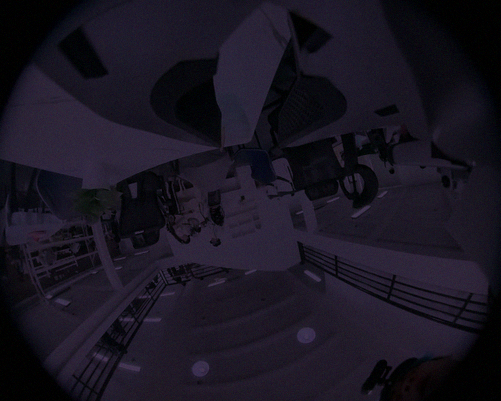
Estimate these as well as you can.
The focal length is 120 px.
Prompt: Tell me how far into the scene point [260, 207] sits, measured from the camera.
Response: 4.07 meters.

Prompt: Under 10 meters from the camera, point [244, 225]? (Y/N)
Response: Y.

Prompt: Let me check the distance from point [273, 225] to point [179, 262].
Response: 4.13 meters.

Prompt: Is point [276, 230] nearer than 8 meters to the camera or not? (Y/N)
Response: Y.

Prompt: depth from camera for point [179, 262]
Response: 4.08 meters.

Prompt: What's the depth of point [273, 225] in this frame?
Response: 4.16 meters.

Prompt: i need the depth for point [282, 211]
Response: 4.16 meters.

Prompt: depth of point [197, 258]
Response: 3.98 meters.

